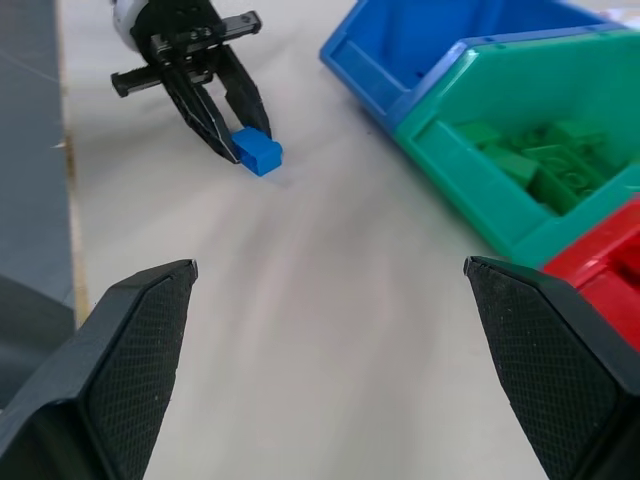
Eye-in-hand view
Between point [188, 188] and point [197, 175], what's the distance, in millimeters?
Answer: Around 13 mm
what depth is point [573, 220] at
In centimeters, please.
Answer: Around 17.4 cm
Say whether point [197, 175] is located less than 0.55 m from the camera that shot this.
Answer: Yes
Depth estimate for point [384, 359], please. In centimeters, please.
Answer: Around 18.1 cm
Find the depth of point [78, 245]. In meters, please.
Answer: Around 0.214 m
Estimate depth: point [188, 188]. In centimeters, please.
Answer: Around 25.1 cm
